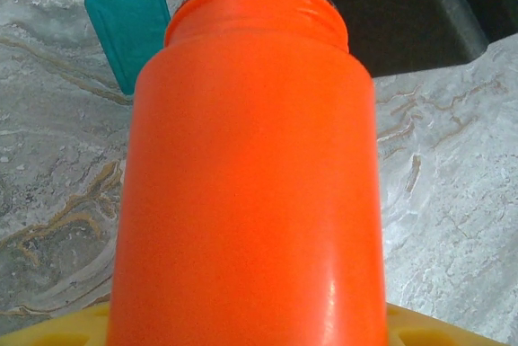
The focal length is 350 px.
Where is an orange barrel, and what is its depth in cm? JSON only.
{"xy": [247, 295], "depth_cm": 5.0}
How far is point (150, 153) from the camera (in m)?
0.06
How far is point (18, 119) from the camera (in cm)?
14.6
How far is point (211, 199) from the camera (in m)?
0.05
